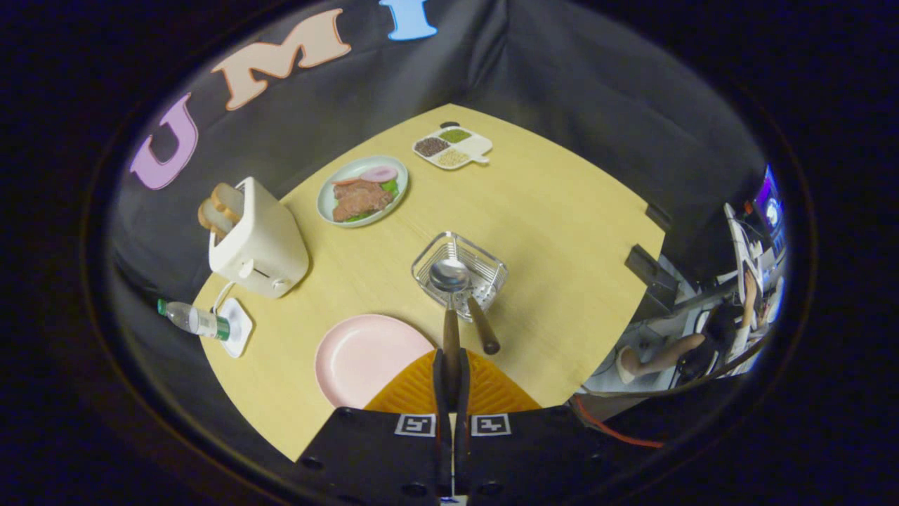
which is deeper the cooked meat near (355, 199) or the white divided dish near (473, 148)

the white divided dish

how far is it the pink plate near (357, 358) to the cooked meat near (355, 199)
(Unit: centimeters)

30.8 centimeters

